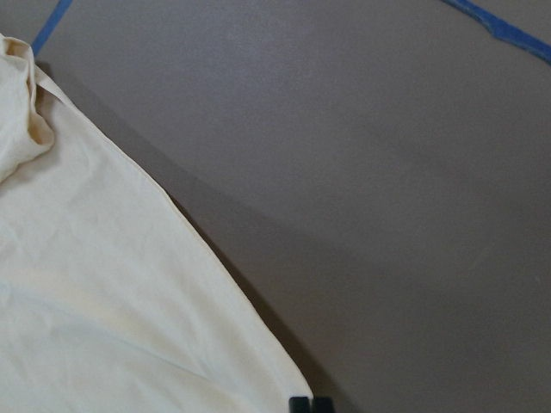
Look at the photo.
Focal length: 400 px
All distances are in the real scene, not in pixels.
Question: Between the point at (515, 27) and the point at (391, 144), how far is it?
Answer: about 8.3cm

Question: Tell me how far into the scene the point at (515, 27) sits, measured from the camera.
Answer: about 19.9cm

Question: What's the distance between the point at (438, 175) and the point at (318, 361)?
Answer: about 11.5cm

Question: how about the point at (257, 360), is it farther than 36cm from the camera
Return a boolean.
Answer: false

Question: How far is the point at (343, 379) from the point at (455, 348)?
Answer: about 5.7cm

